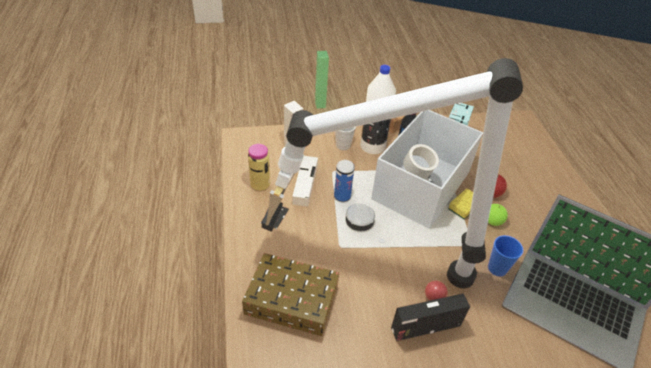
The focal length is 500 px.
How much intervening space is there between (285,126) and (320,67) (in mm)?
1370

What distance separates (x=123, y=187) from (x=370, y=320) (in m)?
1.77

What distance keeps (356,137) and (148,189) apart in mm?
1316

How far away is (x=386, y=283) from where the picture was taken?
132.0 cm

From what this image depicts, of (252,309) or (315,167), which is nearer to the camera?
(252,309)

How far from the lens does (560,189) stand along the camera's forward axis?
160.4 cm

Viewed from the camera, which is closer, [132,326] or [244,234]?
[244,234]

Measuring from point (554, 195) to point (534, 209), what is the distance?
4.23 inches

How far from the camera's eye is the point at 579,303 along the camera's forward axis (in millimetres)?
1293

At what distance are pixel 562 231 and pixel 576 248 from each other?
0.191 feet

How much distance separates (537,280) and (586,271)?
13.3 centimetres

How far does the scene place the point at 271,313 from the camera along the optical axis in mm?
1194

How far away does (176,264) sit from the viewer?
223.4 centimetres

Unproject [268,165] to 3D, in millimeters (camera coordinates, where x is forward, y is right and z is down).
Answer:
(1477, -170, -56)

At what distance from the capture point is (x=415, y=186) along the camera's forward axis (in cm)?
138.7

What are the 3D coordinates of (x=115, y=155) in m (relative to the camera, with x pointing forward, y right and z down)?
(2.713, -1.149, -0.158)

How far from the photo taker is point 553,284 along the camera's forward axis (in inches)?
52.40

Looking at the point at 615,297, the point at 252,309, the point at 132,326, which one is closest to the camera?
the point at 252,309

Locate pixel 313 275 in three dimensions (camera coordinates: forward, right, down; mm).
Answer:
(1251, -30, 232)

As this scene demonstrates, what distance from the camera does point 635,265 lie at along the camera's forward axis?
1265 mm

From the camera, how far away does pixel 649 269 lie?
1.25 m

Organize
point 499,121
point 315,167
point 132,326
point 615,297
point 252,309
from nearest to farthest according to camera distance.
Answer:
point 499,121
point 252,309
point 615,297
point 315,167
point 132,326
